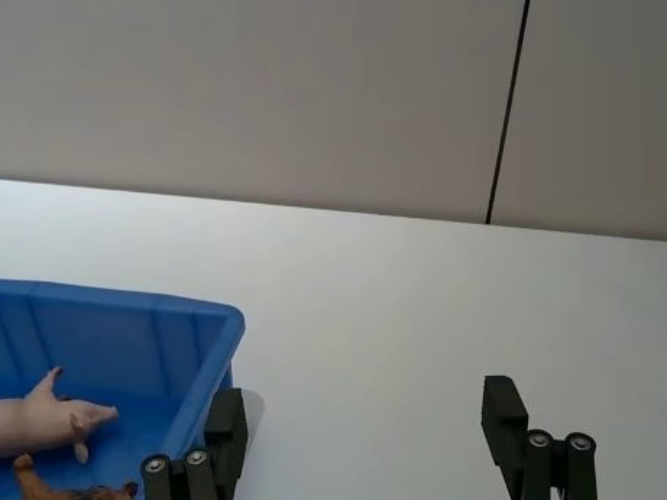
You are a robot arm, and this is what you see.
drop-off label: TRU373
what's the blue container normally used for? holding or storing things
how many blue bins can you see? just one
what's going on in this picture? an open black gripper is over a white surface, next to a blue bin with a toy pig and a brown figure inside.
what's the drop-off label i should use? TRU373
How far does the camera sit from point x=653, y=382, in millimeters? Looks like 370mm.
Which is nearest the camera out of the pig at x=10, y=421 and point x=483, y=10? The pig at x=10, y=421, it seems.
